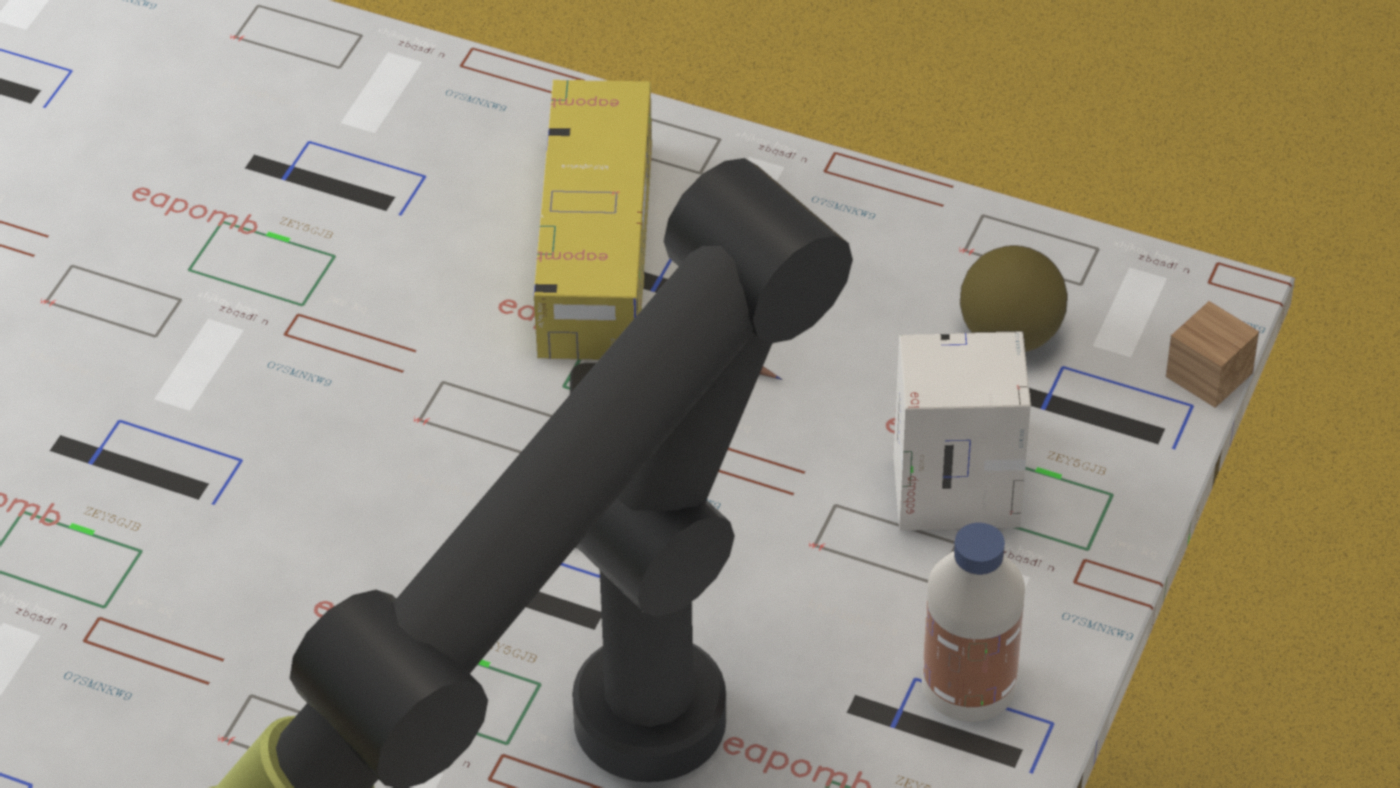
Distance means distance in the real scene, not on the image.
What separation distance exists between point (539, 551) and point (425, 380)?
1.815ft

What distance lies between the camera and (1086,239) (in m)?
2.661

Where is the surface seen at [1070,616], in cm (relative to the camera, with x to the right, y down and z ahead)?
(23.6, 14.2, 244.3)

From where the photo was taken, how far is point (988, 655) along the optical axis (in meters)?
2.339

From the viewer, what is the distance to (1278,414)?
3561mm

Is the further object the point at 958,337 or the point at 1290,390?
the point at 1290,390

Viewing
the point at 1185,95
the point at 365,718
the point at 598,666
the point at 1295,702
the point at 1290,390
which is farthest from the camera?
the point at 1185,95

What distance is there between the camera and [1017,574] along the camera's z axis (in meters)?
2.330

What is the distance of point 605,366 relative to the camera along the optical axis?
2.090 m

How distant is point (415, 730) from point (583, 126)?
0.749 metres

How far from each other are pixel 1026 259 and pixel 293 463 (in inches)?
19.84

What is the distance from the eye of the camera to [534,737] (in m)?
2.384

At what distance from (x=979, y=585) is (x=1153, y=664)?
109.5cm

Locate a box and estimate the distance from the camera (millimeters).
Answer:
[592, 216], 2590 millimeters

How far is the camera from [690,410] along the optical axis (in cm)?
217.1

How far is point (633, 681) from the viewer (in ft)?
7.593

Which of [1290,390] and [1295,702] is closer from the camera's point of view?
[1295,702]

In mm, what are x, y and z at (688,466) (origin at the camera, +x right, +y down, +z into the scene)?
(-7, 41, 2191)
